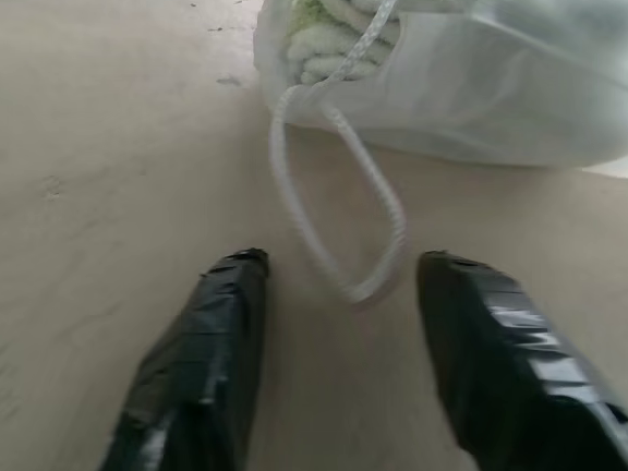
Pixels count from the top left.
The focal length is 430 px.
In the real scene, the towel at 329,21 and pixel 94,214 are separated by 8.1cm, point to point.
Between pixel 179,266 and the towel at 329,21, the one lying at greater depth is the towel at 329,21.
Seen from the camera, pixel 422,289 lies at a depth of 9.5cm.
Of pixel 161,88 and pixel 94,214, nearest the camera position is pixel 94,214.
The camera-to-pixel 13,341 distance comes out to 8.1cm.
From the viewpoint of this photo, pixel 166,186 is 11.1cm away.
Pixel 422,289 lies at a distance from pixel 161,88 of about 10.1cm.
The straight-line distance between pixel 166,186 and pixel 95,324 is 4.0cm.
